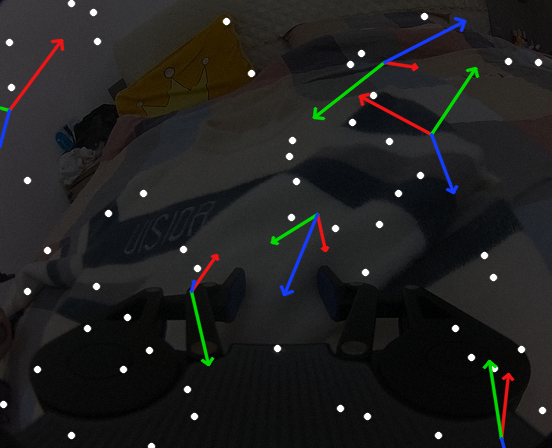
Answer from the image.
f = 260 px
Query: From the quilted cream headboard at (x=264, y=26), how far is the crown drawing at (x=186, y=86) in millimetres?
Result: 366 millimetres
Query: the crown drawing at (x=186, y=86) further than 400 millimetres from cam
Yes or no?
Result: Yes
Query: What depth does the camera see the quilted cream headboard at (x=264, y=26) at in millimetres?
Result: 751 millimetres
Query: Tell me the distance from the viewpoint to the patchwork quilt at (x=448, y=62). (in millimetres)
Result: 446 millimetres
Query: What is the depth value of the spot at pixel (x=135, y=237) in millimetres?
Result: 272 millimetres
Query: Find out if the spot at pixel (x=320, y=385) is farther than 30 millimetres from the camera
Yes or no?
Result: Yes
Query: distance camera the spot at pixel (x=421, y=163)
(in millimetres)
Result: 169 millimetres
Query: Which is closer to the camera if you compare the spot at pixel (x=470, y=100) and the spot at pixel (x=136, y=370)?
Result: The spot at pixel (x=136, y=370)
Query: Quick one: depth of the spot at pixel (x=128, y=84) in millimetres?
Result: 903 millimetres
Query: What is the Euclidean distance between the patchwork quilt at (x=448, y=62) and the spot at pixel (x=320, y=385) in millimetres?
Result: 705 millimetres
